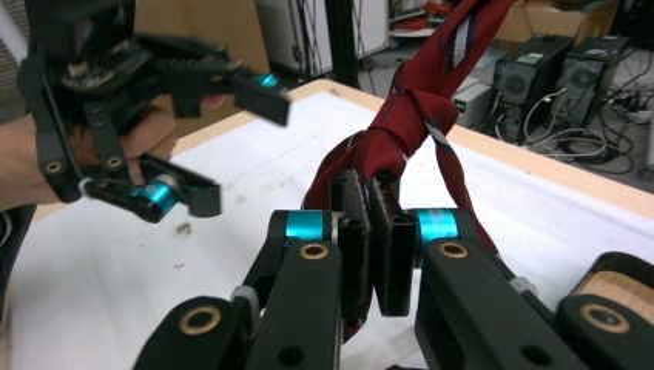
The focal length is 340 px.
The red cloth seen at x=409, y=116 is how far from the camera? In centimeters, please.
13.3 cm
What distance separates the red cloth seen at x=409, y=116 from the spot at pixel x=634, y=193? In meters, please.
0.379 m
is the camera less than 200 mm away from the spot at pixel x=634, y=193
No
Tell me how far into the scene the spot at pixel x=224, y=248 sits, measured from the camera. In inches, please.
13.9 in
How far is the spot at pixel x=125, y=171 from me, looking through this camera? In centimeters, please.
15.6 cm
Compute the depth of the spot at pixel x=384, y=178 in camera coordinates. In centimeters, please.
10.8 cm
